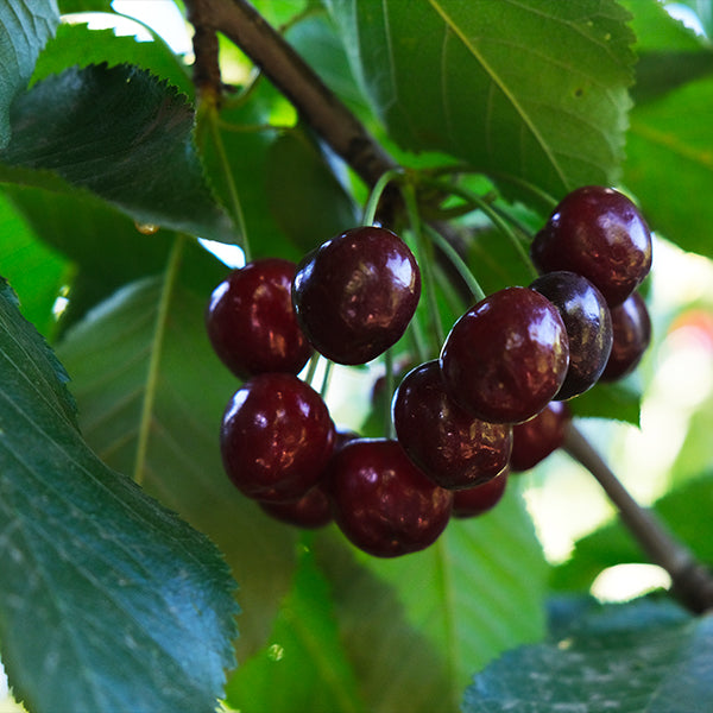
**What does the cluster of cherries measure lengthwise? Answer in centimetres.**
Roughly 8.7 centimeters.

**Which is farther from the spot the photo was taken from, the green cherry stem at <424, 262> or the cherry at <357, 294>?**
the green cherry stem

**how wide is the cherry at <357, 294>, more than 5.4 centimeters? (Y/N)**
N.

